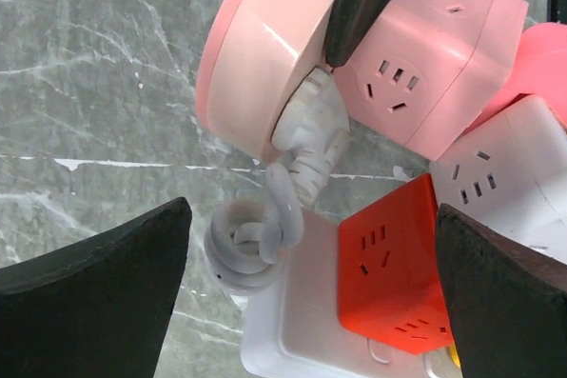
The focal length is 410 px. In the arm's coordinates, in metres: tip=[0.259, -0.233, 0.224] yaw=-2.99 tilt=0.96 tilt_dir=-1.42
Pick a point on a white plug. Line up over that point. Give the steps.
White plug: pixel (311, 130)
Where the gripper would land: (312, 209)
Gap right in the picture ~ 0.000 m
Gap up in the picture ~ 0.026 m
Picture right, in the arm's axes = (cos(yaw), sin(yaw)) = (cos(-2.99), sin(-2.99)) = (-0.989, -0.151)
Picture up, in the arm's axes = (-sin(yaw), cos(yaw)) = (0.151, -0.989)
Move = gap right * picture right + gap up * picture up = 0.000 * (-0.989, -0.151) + 0.026 * (0.151, -0.989) = (0.004, -0.026) m
New position = tip + move = (0.259, -0.233) + (0.004, -0.026) = (0.263, -0.259) m
Distance to move = sqrt(0.004**2 + (-0.026)**2) = 0.026 m
Lined up to begin with (within 0.02 m)? 0.026 >= 0.02, so no
